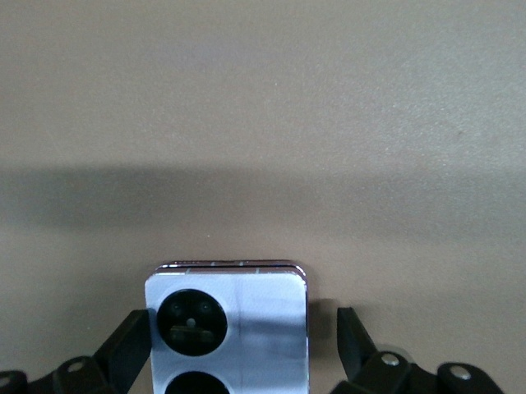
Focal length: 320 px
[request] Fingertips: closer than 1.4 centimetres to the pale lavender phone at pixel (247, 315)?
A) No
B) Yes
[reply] A) No
